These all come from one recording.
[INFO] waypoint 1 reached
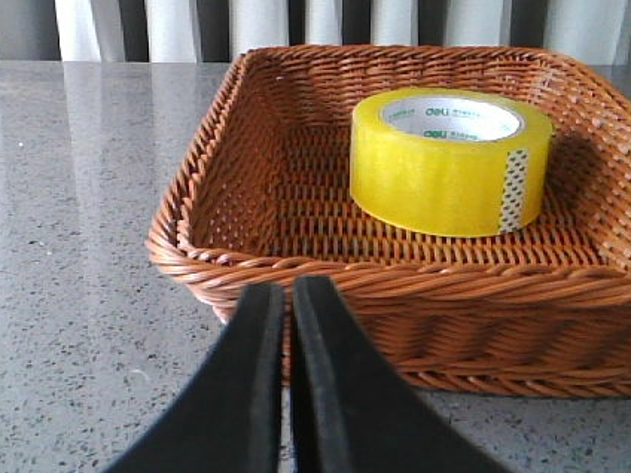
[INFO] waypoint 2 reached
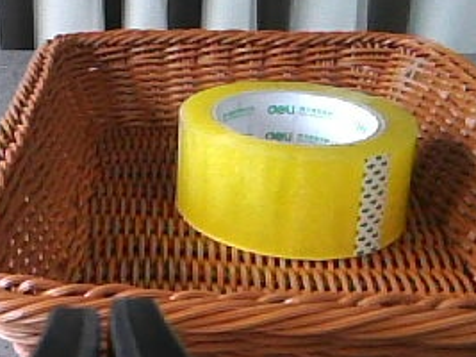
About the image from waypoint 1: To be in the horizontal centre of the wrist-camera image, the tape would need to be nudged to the left.
